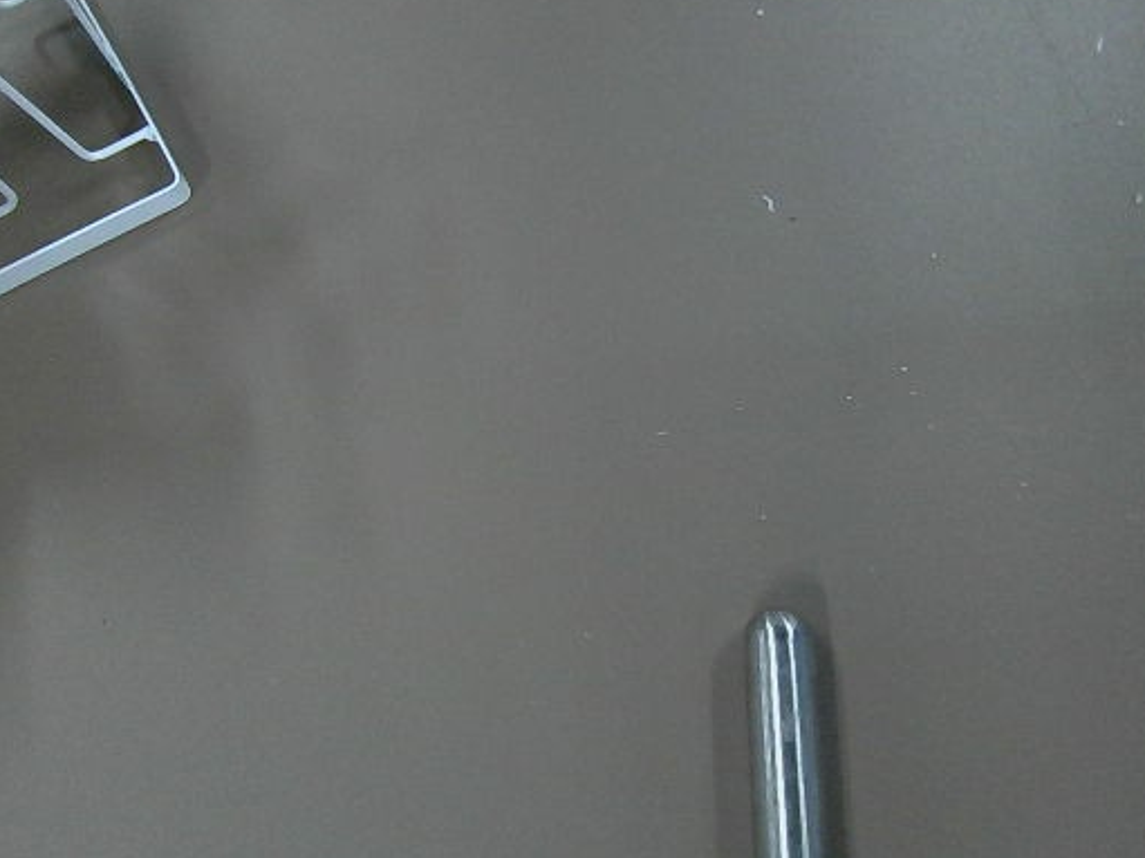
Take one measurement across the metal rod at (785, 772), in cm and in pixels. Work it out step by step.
Actual size ≈ 2.2 cm
Endpoints: (756, 774), (820, 771)
Size in pixels = √((820 − 756)² + (774 − 771)²) = 64 px
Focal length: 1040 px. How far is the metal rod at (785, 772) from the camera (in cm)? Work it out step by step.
Depth = focal length × actual size / size in pixels = 1040 × 2.2 / 64 = 35.8 cm
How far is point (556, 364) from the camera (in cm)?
39.6
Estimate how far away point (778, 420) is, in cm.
39.6
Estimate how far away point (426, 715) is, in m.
0.365
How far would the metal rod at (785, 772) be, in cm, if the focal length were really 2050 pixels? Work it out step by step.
Depth = focal length × actual size / size in pixels = 2050 × 2.2 / 64 = 70.5 cm
